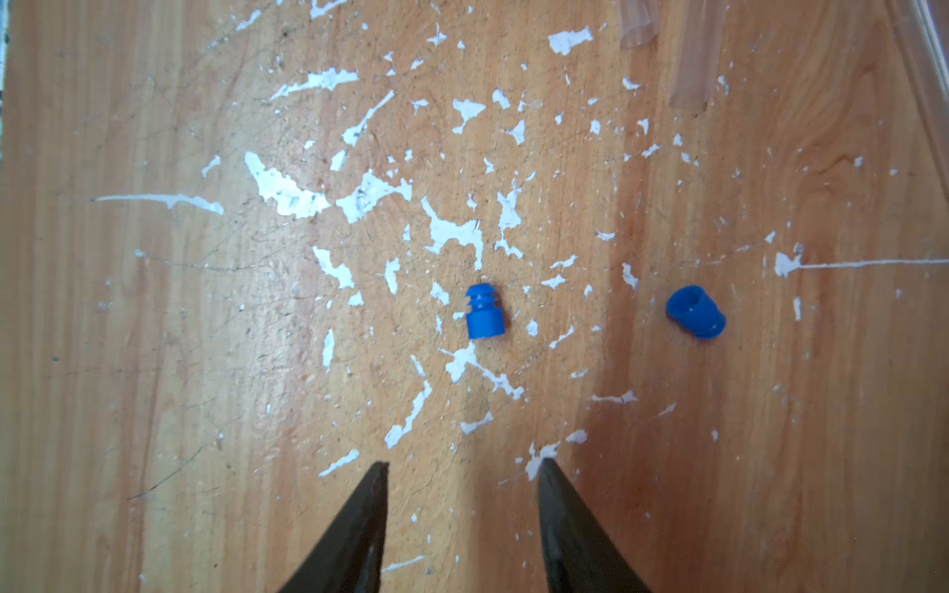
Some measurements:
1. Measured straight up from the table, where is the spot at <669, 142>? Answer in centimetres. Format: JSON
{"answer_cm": 0.0}
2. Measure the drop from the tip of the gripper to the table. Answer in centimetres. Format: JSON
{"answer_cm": 5.4}
